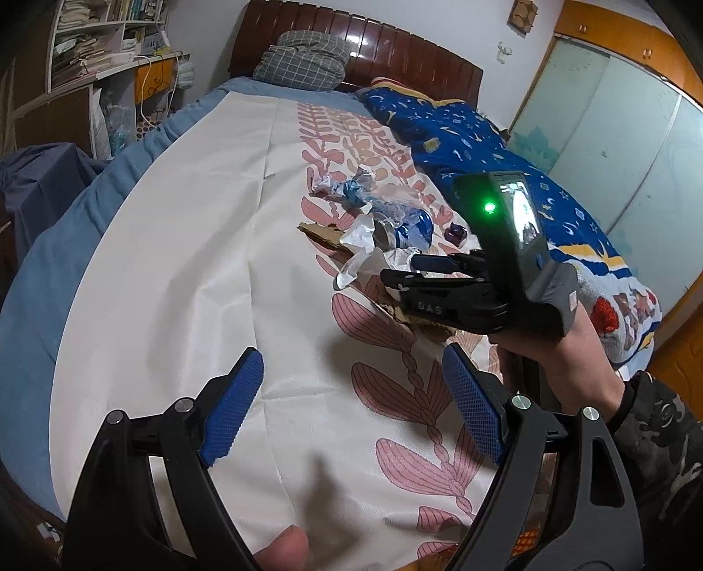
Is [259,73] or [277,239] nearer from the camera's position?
[277,239]

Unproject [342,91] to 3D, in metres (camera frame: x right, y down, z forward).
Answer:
(-0.060, -1.211, 1.404)

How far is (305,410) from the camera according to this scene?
18.9cm

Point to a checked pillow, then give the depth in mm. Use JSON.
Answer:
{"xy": [303, 57], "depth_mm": 993}

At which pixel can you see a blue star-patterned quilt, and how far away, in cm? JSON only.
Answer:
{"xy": [505, 163], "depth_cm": 87.4}

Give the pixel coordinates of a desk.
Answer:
(110,57)

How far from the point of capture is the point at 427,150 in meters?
0.69

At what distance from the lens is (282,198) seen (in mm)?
361

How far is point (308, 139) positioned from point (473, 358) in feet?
1.90

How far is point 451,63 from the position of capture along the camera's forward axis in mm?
1391

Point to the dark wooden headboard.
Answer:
(396,48)

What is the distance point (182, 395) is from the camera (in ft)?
0.54

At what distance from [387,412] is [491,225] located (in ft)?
0.53

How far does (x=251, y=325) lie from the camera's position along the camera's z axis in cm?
22.5

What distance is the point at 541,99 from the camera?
59.89 inches

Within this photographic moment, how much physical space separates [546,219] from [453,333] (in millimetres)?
517

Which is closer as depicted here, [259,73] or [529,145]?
[259,73]

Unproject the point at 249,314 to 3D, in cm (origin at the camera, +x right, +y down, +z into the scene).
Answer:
(-9.2, 2.9, 23.1)

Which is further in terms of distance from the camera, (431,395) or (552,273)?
(431,395)

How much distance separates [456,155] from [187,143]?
2.179 ft

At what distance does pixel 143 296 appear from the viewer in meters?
0.20
